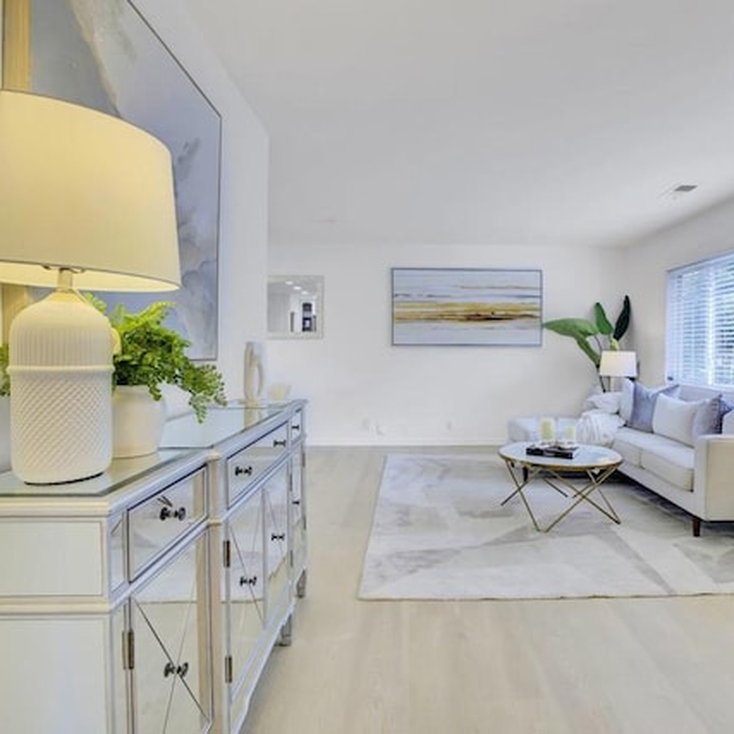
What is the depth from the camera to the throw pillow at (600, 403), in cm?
517.8
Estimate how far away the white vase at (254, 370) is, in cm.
205.9
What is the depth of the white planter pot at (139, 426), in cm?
114.4
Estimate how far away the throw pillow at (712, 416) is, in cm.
374.2
